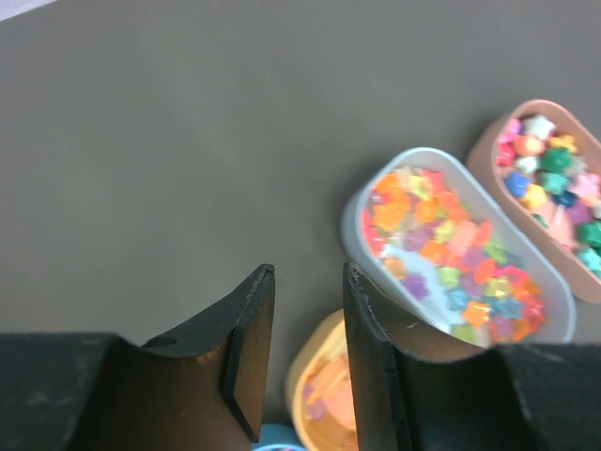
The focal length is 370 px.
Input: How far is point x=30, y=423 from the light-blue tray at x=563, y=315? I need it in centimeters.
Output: 33.9 cm
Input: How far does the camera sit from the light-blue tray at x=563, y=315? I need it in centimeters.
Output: 28.0 cm
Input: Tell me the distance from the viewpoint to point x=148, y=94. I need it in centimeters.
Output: 26.8 cm
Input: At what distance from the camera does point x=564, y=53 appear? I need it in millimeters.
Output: 369 mm
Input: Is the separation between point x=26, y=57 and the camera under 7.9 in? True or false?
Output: False
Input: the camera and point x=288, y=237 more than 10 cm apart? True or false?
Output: True
